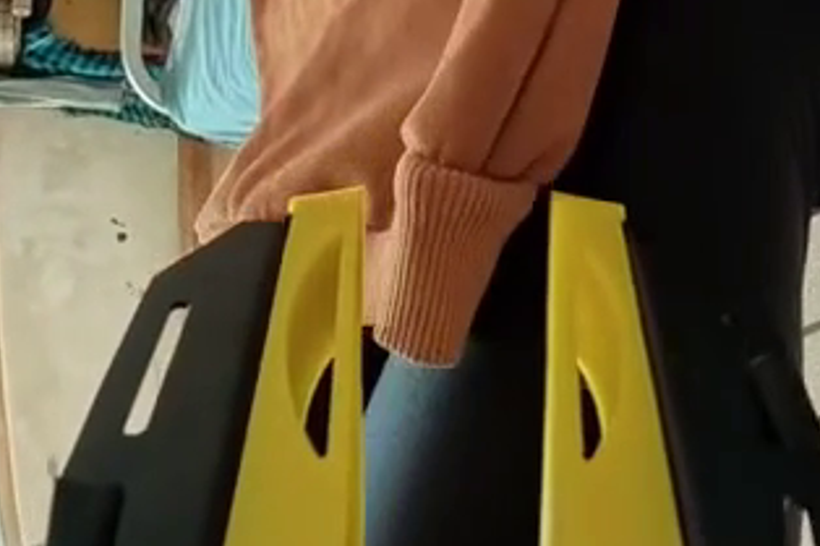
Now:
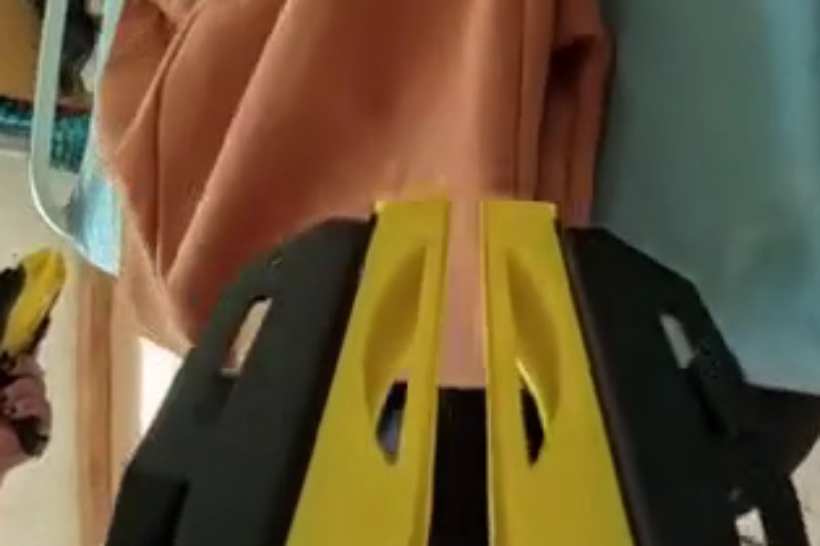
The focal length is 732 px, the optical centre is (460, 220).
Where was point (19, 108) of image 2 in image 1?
[108, 58]
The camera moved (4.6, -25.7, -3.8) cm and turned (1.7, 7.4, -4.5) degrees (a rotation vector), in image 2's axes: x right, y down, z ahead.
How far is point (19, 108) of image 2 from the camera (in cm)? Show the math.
Match in image 1: (108, 58)
Lens distortion: too large to triangulate
Depth ≈ 272.2 cm
